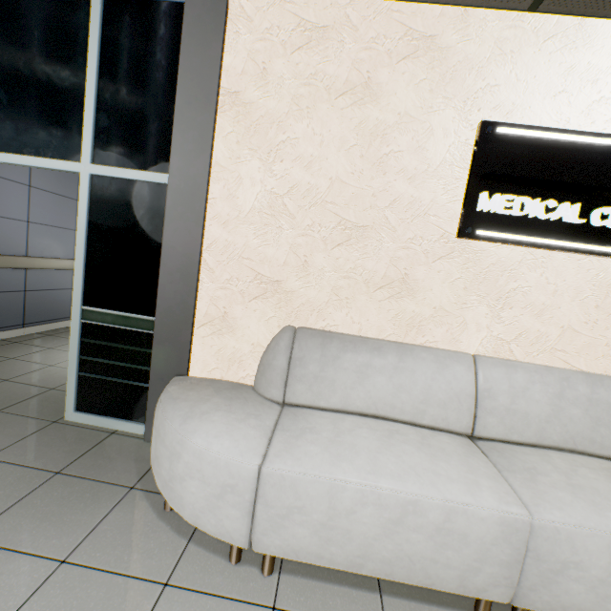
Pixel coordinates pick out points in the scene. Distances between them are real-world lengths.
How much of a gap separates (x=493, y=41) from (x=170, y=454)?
3.14m

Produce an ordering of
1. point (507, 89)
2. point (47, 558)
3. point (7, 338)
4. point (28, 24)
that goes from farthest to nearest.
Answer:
point (7, 338)
point (28, 24)
point (507, 89)
point (47, 558)

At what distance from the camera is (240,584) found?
144cm

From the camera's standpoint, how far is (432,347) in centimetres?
207

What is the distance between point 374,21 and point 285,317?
2.06 metres

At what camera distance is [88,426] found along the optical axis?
2486 mm

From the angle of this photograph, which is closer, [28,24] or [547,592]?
[547,592]

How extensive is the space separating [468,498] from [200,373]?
1844mm

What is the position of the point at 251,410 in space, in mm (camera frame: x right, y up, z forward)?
(-319, -623, 1805)

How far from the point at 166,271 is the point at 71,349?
1.08 metres

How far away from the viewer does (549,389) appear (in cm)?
193

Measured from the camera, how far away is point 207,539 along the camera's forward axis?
1.64m

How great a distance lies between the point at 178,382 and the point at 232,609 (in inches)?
48.9

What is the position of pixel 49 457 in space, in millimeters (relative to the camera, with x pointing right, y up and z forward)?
(-1739, -1033, 2072)

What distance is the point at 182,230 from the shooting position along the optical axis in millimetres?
2215

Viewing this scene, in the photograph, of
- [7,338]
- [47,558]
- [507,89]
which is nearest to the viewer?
[47,558]

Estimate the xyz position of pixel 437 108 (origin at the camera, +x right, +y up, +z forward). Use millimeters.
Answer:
(877, 1307, 2025)

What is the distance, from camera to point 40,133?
7.67ft

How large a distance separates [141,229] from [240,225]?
2.62 ft

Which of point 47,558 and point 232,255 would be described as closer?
point 47,558

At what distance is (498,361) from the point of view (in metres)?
2.01

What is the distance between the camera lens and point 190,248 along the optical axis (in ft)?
7.29
